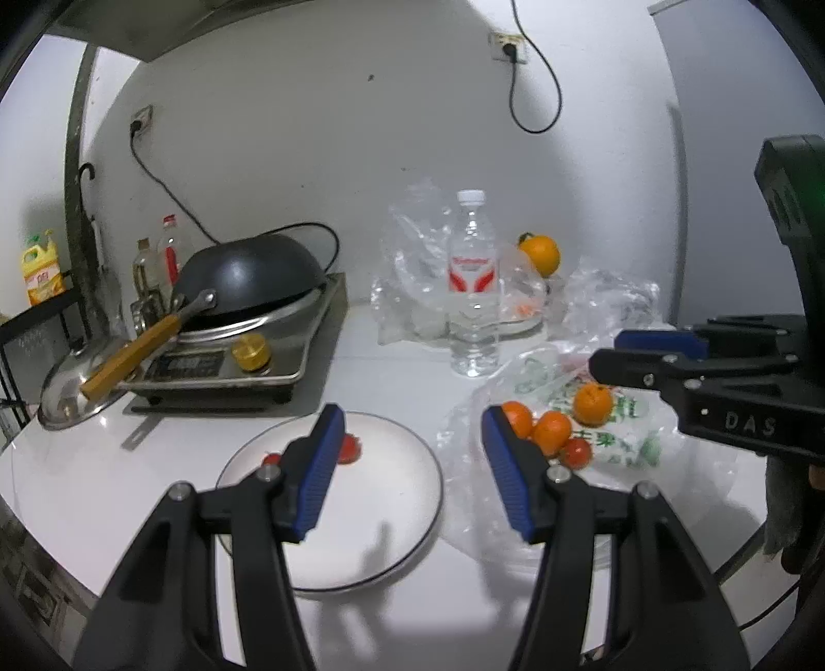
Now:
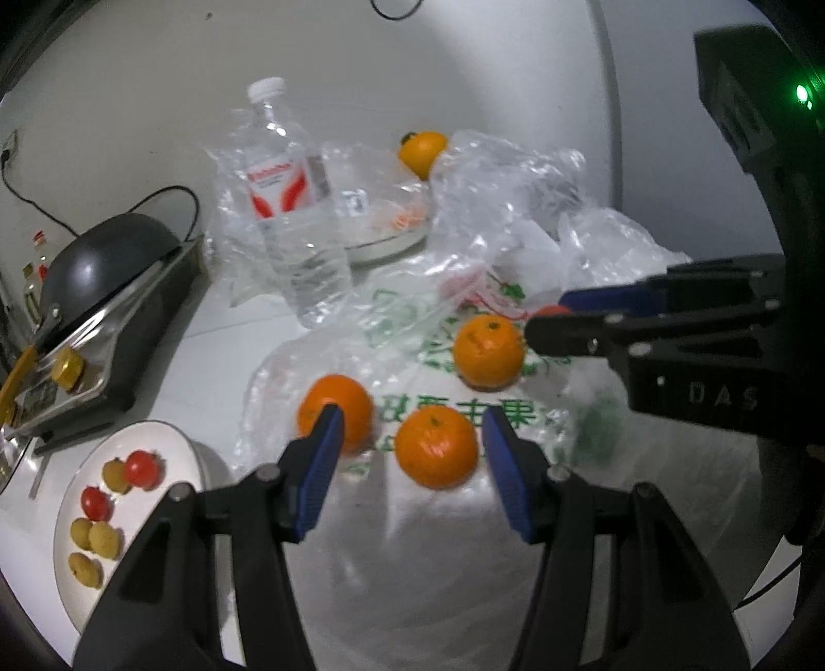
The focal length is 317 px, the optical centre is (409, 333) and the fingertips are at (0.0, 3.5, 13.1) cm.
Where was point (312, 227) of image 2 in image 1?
[489, 306]
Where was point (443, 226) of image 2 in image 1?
[569, 323]
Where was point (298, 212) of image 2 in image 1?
[483, 294]
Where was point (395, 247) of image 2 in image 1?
[522, 328]
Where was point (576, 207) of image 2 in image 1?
[649, 320]
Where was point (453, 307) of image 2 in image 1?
[571, 377]
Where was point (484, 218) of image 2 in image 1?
[595, 322]
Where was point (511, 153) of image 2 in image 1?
[616, 281]
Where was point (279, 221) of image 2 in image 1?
[468, 296]
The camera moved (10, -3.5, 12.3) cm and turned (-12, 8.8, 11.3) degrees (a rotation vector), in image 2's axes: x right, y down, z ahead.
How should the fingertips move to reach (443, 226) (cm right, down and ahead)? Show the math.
In image 1: (569, 323)
Lens distortion: too large to triangulate
Estimated depth ≈ 23.8 cm
Right of the camera ≈ 2.6 cm
Down from the camera ≈ -8.4 cm
From the fingertips = (right, down, depth) - fingertips = (2.6, -8.4, 23.8) - (0.0, 3.5, 13.1) = (2.6, -11.9, 10.7) cm
Between the fingers? no
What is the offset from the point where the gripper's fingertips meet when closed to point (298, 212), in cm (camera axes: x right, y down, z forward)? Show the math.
In image 1: (483, 294)
Lens distortion: too large to triangulate
Estimated depth ≈ 22.2 cm
Right of the camera ≈ -8.6 cm
Down from the camera ≈ -9.3 cm
From the fingertips = (right, down, depth) - fingertips = (-8.6, -9.3, 22.2) - (0.0, 3.5, 13.1) = (-8.6, -12.8, 9.1) cm
Between the fingers? no
